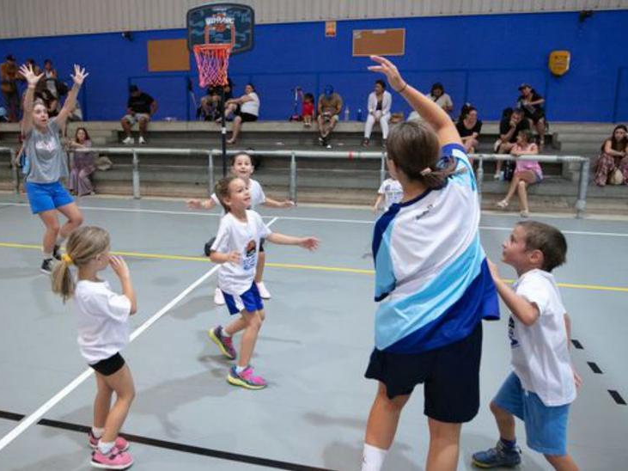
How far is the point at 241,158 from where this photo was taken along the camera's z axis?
462cm

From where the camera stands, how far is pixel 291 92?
1561cm

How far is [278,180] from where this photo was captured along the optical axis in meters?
11.0

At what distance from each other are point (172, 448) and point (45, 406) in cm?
92

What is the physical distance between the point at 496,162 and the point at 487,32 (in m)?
4.57

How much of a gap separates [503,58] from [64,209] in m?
12.0

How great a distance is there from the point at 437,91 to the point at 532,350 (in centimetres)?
1066

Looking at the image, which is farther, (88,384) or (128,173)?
(128,173)

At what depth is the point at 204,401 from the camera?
3.29 meters

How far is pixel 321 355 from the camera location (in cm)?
400

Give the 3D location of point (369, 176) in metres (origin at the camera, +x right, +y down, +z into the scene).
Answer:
(1.05, -1.14, 10.71)

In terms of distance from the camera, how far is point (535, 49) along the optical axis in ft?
46.2

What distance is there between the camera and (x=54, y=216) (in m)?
5.83

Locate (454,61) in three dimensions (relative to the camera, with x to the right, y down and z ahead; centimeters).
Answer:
(356, -449, 1454)

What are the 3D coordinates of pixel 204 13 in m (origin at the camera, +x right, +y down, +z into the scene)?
(-2.16, -4.36, 10.53)

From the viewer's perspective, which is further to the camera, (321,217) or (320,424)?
(321,217)

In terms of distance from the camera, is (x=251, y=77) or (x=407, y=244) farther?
(x=251, y=77)

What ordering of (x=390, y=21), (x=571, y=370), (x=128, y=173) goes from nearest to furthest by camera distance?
(x=571, y=370)
(x=128, y=173)
(x=390, y=21)

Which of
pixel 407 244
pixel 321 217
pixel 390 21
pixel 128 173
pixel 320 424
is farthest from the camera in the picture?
pixel 390 21

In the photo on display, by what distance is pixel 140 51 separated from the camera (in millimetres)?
16061

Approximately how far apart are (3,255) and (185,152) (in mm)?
4702

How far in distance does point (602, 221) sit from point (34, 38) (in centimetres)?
1639

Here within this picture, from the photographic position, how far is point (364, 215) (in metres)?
9.40
